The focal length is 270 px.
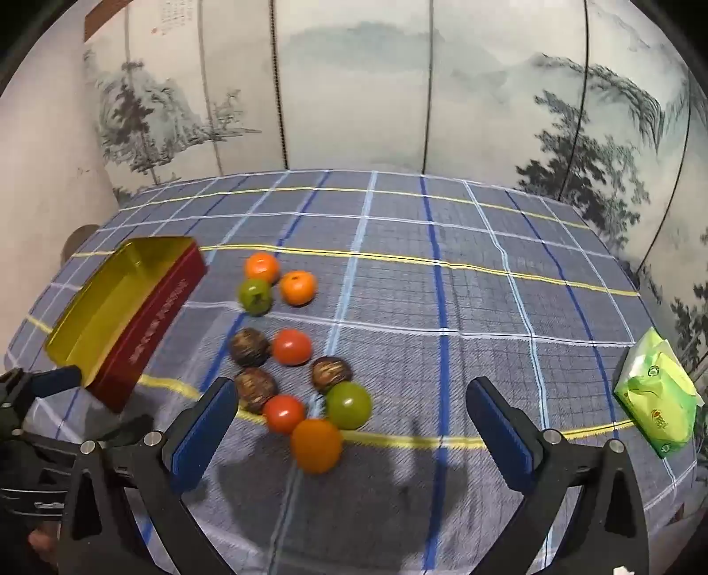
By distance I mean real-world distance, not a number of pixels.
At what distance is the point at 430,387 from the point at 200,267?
12.28 inches

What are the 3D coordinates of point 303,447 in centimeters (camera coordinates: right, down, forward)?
(-3.3, 10.0, 16.4)

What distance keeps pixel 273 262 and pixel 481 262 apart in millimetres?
268

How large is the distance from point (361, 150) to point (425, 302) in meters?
0.74

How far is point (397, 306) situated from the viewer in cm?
28.4

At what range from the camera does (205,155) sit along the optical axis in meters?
1.04

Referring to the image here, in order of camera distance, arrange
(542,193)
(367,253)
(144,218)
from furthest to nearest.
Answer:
1. (542,193)
2. (144,218)
3. (367,253)

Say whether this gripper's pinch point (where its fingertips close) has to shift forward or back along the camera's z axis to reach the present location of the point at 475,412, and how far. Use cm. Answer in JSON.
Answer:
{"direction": "back", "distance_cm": 3.9}

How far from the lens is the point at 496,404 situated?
0.08m

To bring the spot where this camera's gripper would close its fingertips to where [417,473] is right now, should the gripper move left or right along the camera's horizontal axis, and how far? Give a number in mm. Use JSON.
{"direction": "right", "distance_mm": 48}

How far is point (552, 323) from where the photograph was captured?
0.861 feet

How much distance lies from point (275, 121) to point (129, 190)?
122.9 centimetres

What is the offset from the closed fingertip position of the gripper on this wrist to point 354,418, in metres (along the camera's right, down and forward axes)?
(0.001, 0.049, 0.056)

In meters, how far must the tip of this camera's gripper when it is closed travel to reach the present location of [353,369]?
0.11

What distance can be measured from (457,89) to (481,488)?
919 mm

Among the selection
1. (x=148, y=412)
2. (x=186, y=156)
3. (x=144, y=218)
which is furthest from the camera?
(x=186, y=156)

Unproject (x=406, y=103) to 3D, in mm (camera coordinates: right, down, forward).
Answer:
(171, -610, 672)

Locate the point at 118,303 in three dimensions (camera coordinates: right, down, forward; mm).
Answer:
(-340, 5, 288)

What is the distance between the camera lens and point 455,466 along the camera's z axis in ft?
0.56

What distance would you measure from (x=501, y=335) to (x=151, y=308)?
386mm

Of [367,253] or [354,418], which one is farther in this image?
[367,253]

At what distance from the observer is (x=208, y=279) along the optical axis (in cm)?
31.7

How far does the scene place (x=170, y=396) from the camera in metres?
0.21

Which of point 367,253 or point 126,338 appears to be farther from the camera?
point 367,253

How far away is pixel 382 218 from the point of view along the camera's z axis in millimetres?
407

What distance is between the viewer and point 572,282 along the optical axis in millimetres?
314

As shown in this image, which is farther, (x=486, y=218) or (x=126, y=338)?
(x=486, y=218)
